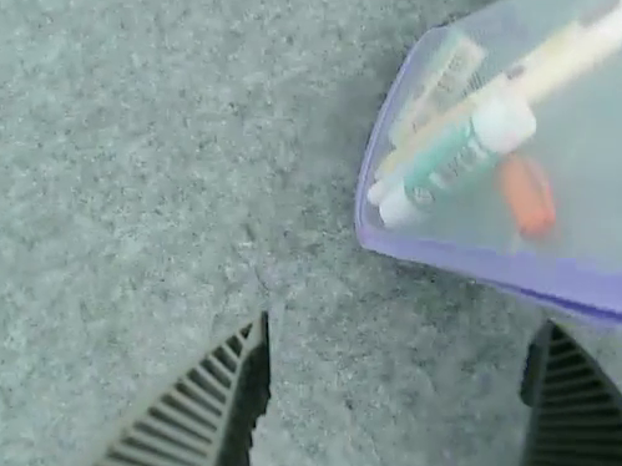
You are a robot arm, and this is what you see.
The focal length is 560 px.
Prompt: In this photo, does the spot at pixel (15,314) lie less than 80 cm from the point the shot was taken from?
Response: Yes

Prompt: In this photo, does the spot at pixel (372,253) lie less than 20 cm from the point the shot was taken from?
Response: No

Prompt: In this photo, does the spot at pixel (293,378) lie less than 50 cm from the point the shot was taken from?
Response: Yes

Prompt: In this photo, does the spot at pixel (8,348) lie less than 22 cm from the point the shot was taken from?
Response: No

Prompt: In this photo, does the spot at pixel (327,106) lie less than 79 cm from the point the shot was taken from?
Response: Yes

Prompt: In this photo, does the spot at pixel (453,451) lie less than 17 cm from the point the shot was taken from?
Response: No

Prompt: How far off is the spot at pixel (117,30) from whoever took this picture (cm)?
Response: 34.7 cm

